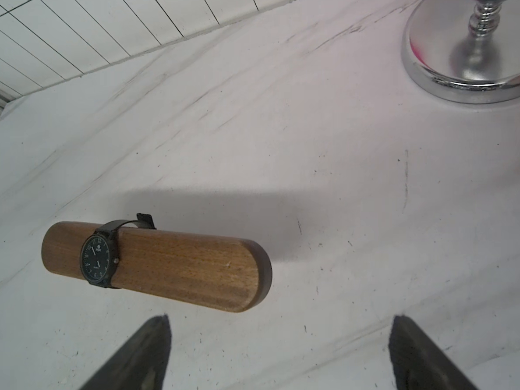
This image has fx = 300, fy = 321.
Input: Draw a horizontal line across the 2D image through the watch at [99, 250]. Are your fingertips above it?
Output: No.
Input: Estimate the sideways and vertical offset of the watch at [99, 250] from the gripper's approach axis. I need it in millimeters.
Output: It's 163 millimeters left and 96 millimeters down in the gripper's frame.
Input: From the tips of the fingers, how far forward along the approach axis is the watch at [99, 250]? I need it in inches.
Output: Looks like 5.6 inches.
